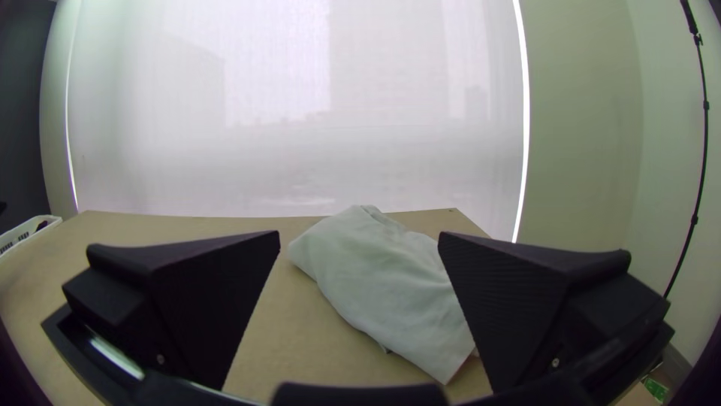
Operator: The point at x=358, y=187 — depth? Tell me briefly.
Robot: Close to 26.8 inches.
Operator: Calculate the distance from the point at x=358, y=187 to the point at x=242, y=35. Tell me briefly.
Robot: Close to 20.8 inches.
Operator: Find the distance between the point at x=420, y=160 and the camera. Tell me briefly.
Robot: Roughly 26.7 inches.
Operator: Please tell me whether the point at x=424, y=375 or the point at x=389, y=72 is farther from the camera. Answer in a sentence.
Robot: The point at x=389, y=72 is farther.
